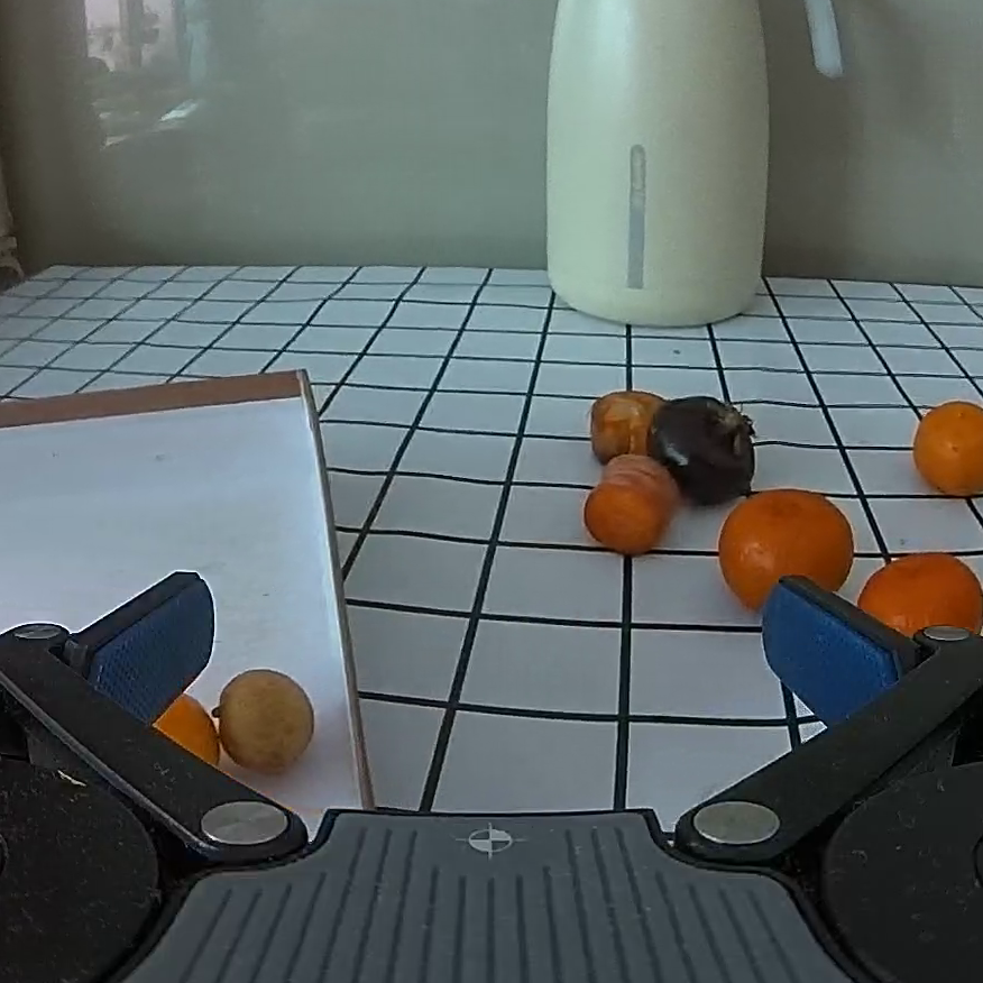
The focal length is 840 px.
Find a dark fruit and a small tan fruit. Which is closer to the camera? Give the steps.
Dark fruit: at (700, 437), depth: about 29.7 cm
Small tan fruit: at (264, 710), depth: about 18.4 cm
Depths: 18.4 < 29.7
Closer: small tan fruit
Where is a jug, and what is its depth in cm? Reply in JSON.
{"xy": [657, 72], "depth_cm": 41.4}
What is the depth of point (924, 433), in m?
0.301
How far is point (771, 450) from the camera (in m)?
0.343
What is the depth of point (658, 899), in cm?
5.2
